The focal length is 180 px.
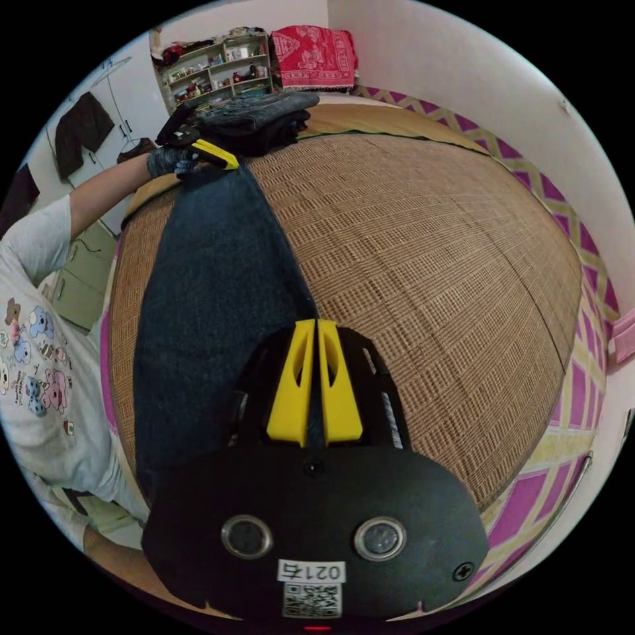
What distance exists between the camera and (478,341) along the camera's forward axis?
0.141 m

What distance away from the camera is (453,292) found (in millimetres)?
157

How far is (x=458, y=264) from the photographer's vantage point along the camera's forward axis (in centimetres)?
16.8

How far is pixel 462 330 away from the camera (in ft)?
0.473

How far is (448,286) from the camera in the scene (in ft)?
0.521

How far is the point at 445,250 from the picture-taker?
0.175 meters

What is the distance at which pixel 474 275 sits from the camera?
0.536 feet

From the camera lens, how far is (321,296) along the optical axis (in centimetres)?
15.3

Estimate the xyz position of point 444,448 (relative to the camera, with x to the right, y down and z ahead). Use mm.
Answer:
(104, 105, 112)

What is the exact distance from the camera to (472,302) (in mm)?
153

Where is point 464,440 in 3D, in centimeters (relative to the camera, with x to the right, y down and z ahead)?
(12.7, 10.4, 11.3)
